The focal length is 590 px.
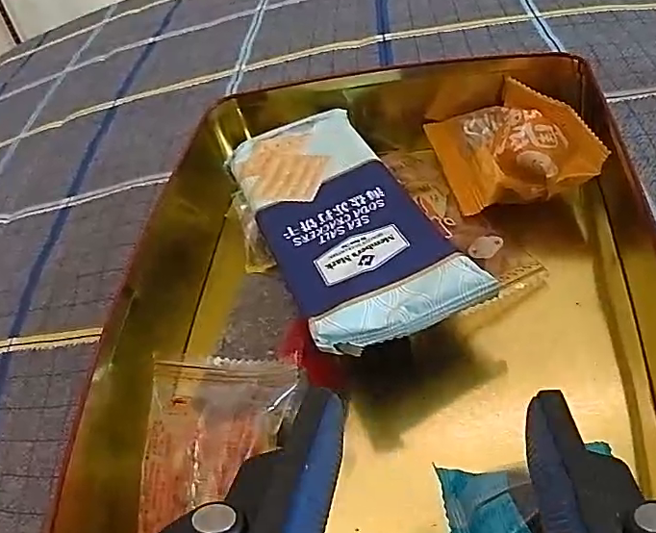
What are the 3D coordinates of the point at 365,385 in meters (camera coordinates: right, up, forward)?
(0.013, -0.042, 0.209)

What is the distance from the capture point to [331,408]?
0.366 ft

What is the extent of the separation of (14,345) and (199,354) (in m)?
0.119

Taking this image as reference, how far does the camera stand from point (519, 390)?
0.625ft

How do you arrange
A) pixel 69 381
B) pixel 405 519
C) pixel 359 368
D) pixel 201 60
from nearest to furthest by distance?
1. pixel 405 519
2. pixel 359 368
3. pixel 69 381
4. pixel 201 60

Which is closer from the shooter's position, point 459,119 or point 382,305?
point 382,305

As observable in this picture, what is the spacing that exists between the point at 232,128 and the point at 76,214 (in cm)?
12.8

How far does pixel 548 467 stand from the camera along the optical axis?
9.5cm

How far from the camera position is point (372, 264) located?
190mm

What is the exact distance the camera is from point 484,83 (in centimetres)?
24.9

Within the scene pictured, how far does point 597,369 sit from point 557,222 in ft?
0.236

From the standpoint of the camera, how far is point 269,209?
222mm

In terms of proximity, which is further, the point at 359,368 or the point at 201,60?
the point at 201,60

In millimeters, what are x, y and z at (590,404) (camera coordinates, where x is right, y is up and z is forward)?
(86, -47, 179)

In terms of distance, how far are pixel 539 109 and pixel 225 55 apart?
0.273 meters

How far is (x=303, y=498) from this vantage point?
3.46 inches

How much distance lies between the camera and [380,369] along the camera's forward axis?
212 millimetres

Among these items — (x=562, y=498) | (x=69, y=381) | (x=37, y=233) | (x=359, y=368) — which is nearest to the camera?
(x=562, y=498)

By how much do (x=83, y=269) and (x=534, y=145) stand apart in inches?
9.18

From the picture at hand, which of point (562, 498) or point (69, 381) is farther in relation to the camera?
point (69, 381)

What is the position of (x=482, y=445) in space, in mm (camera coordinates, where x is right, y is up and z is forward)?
(49, -59, 182)

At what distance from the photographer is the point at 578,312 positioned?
0.668ft

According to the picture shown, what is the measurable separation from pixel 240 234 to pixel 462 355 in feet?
0.399
